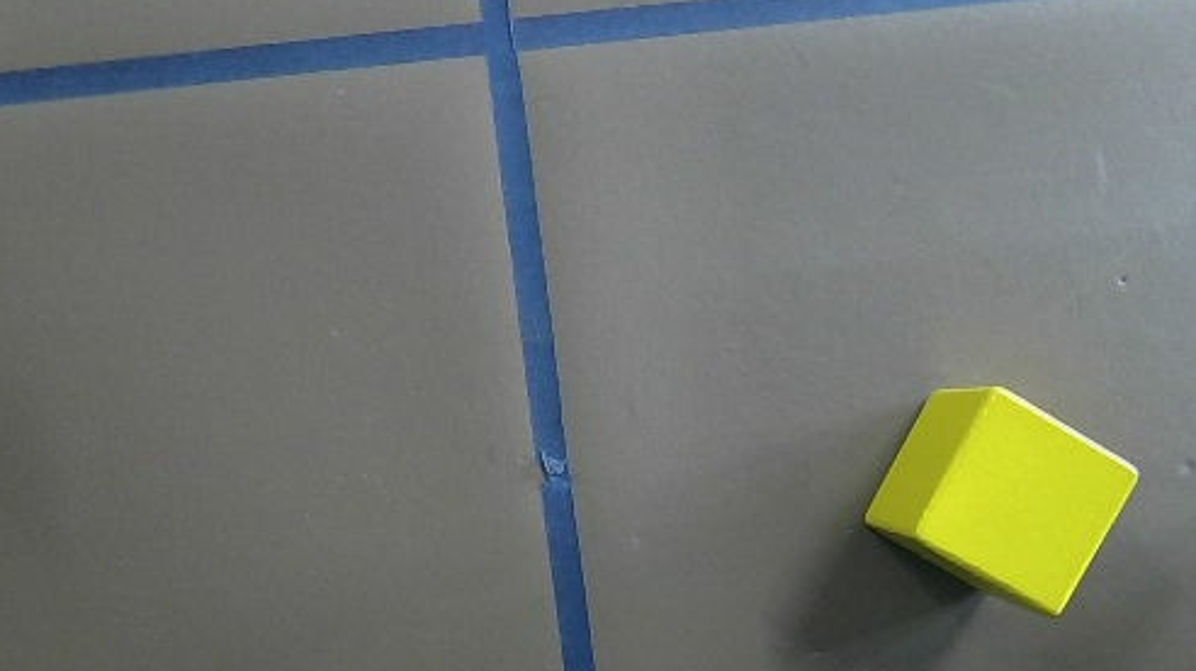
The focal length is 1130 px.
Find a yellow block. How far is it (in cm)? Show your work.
Location: (997, 492)
Edges: (908, 440), (1098, 548)
Size in the image = sqrt((1098 - 908)^2 + (548 - 440)^2) = 219 px
Actual size ≈ 6.3 cm
Depth = focal length * actual size / size in the image = 1130 * 6.3 / 219 = 32.5 cm
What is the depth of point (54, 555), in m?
0.346
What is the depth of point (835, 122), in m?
0.354
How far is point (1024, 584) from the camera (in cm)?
31.5
